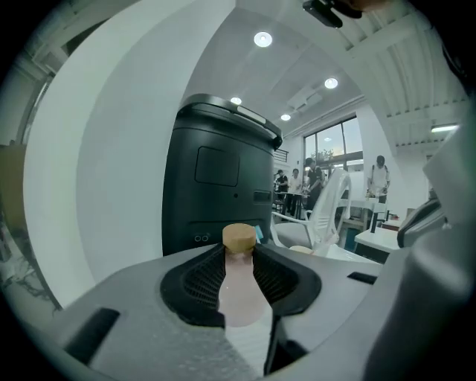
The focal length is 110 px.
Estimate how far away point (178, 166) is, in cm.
33.4
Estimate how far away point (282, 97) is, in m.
4.114
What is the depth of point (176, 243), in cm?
32.9
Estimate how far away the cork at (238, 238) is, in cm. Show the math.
Real size ~ 3.1 cm
Edge pixels: (222, 238), (255, 238)
Size in the image = 255 - 222 = 33 px
Depth = focal length * real size / size in the image = 110 * 3.1 / 33 = 10.3 cm
